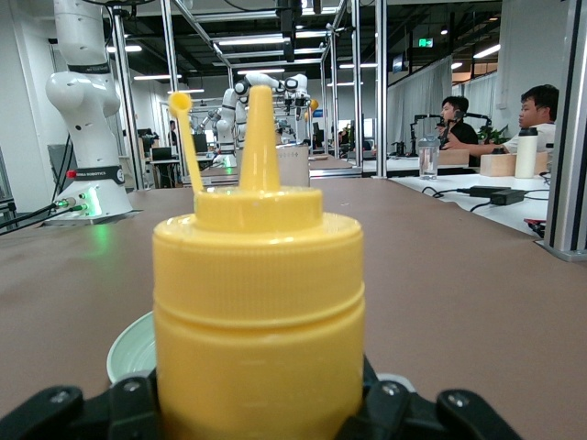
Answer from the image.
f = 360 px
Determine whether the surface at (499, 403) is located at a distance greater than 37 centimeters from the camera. No.
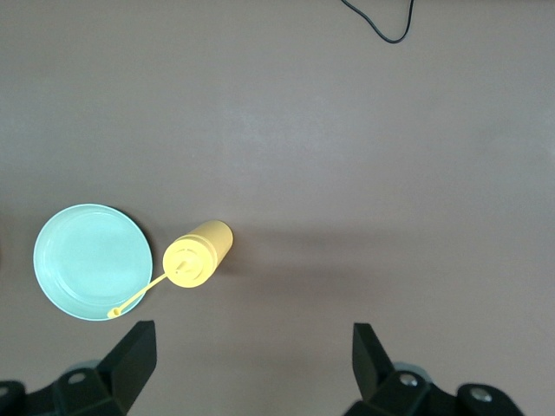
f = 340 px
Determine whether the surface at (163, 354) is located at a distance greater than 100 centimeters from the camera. No.
